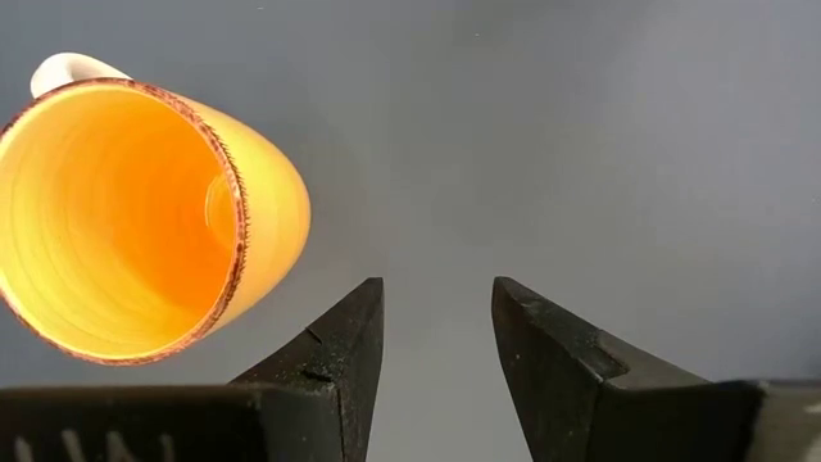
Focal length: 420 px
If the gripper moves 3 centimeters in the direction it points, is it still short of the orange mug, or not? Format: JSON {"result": true}
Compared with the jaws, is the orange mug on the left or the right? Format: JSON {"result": "left"}
